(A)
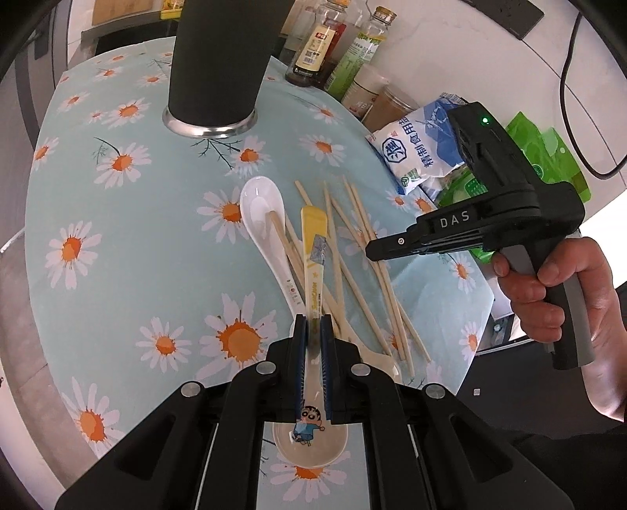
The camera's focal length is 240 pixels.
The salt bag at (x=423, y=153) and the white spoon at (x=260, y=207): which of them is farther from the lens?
the salt bag
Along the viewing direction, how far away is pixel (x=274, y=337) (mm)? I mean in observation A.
around 163 millimeters
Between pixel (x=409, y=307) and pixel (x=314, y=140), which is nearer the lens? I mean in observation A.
pixel (x=409, y=307)
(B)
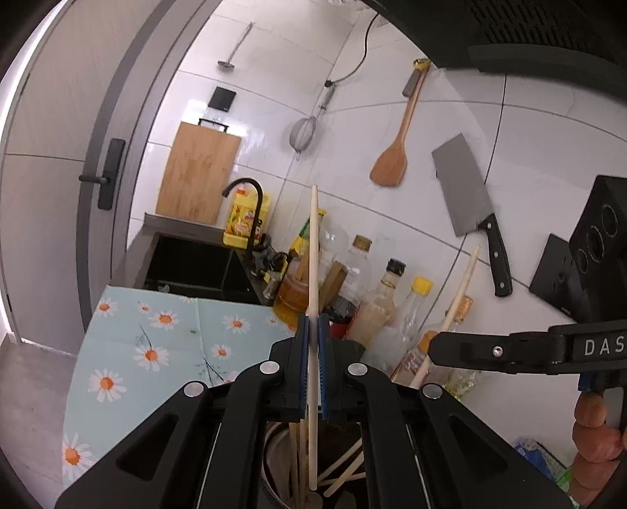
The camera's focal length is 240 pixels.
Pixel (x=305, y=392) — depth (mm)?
around 73 millimeters
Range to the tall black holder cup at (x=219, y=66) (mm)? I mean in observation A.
around 153 millimeters
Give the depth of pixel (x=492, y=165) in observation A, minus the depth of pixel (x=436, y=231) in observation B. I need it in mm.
-271 millimeters
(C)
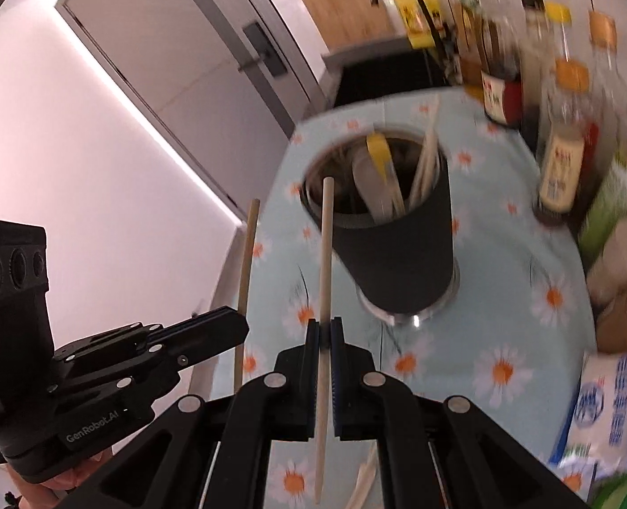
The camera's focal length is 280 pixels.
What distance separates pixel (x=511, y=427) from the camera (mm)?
around 161 millimeters
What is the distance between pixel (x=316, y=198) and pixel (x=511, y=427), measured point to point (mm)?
around 269 millimeters
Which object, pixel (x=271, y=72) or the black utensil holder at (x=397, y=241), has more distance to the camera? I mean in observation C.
pixel (x=271, y=72)
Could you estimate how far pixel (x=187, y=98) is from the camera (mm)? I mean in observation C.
around 1094 millimeters
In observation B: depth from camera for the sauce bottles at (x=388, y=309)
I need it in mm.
around 400 millimeters
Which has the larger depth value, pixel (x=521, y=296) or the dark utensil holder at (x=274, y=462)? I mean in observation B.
pixel (x=521, y=296)
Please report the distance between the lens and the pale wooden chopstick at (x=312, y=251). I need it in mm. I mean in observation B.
around 145 millimeters
